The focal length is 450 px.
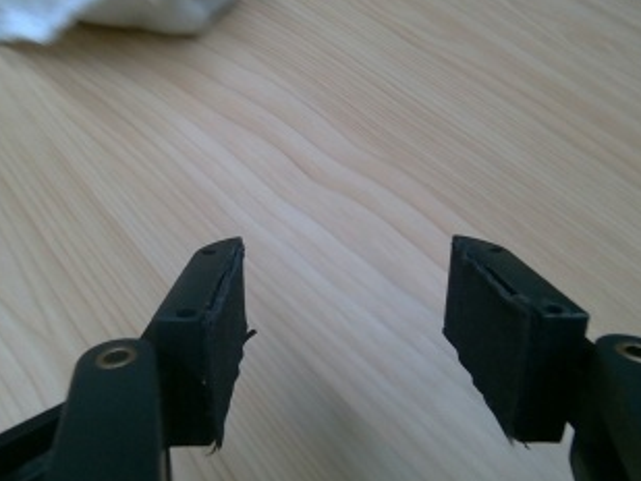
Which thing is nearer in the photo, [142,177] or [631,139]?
[142,177]

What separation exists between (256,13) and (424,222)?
146mm

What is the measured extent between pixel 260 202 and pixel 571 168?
0.139 metres

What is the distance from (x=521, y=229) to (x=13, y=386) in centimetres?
18.4

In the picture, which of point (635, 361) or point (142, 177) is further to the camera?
point (142, 177)

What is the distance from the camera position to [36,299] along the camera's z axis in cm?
14.2

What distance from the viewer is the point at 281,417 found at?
0.133 m

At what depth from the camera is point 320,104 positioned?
0.204m

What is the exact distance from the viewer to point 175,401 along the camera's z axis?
72 mm

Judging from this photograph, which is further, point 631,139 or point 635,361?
point 631,139

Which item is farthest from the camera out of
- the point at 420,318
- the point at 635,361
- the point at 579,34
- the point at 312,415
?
the point at 579,34

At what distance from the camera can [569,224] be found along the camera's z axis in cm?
18.5

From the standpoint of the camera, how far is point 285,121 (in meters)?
0.196

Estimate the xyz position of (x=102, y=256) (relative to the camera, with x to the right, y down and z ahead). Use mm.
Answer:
(-75, 5, 153)

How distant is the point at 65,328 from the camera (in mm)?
139

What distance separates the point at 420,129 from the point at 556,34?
0.406ft

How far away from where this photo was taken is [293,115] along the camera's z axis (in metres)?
0.199

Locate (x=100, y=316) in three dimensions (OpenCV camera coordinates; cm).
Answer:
(-7.1, 2.4, 14.2)

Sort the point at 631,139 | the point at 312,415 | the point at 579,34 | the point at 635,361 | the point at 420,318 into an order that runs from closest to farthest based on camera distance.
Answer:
the point at 635,361
the point at 312,415
the point at 420,318
the point at 631,139
the point at 579,34

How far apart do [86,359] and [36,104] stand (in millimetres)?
165

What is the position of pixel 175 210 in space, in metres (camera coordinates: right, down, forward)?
(-0.054, -0.011, 0.166)

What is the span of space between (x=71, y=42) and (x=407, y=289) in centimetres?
19.0

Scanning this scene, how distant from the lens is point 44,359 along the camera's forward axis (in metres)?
0.133
